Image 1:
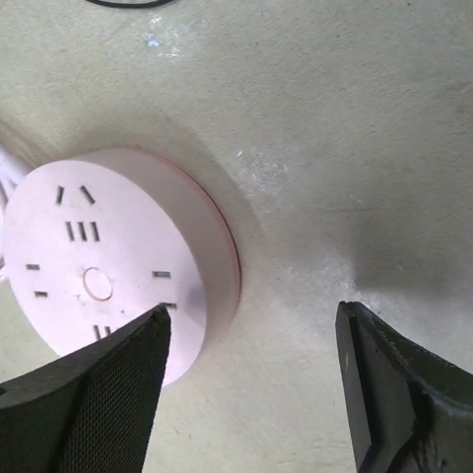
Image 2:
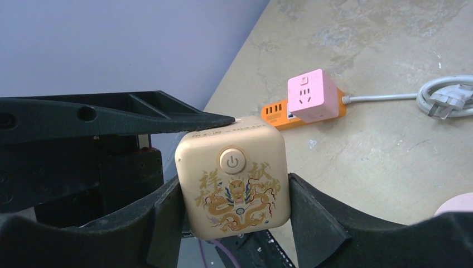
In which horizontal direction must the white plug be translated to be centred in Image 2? left
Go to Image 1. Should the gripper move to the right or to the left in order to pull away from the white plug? right
